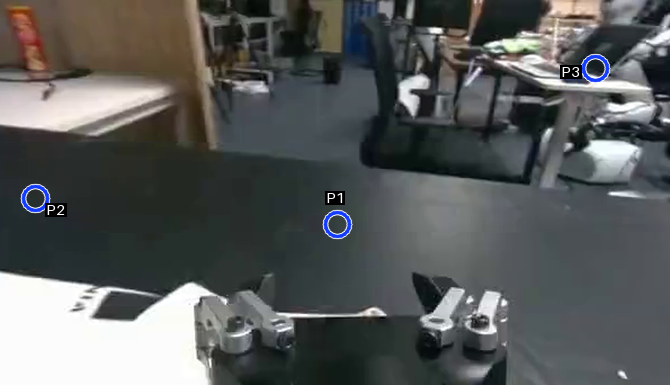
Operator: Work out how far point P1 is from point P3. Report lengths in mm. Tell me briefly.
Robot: Roughly 1540 millimetres.
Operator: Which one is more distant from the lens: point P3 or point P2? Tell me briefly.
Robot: I'd go with point P3.
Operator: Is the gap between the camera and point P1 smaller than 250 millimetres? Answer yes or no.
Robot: no
